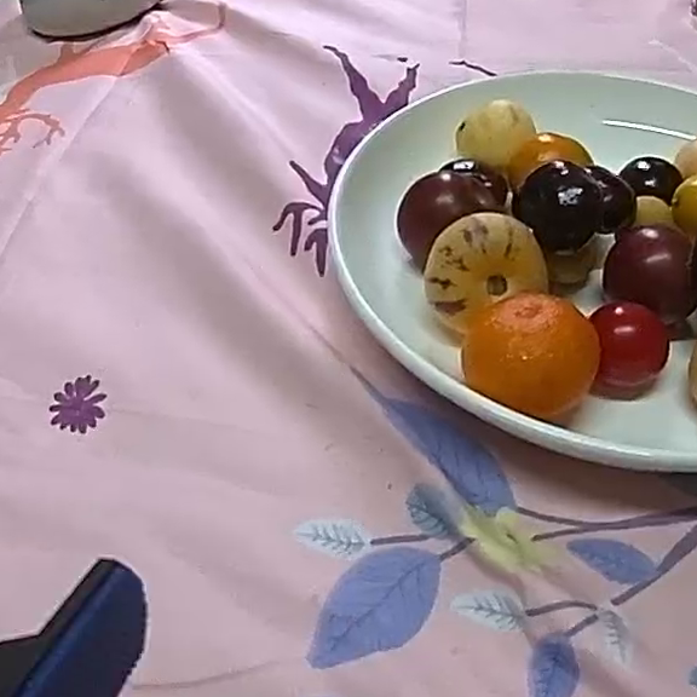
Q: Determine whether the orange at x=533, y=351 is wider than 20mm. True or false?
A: true
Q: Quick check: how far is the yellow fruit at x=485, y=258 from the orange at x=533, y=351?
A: approximately 44mm
